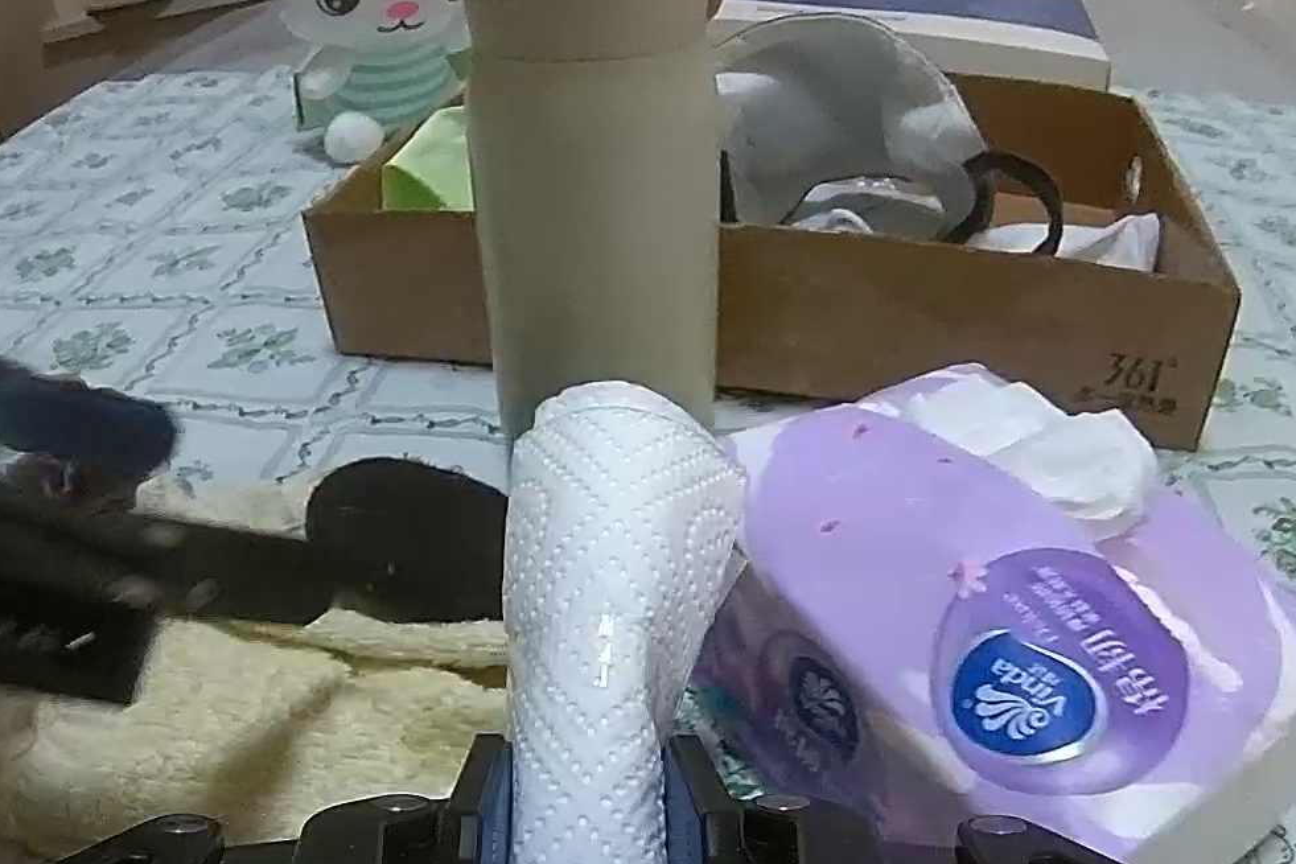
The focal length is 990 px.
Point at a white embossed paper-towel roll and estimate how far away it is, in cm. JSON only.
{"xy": [621, 500], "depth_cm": 15.5}
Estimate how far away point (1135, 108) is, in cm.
40.0
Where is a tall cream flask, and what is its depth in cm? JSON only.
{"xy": [591, 101], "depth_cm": 21.6}
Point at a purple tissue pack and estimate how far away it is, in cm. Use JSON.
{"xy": [929, 649], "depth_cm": 16.3}
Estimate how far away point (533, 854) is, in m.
0.116
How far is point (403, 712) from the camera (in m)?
0.220
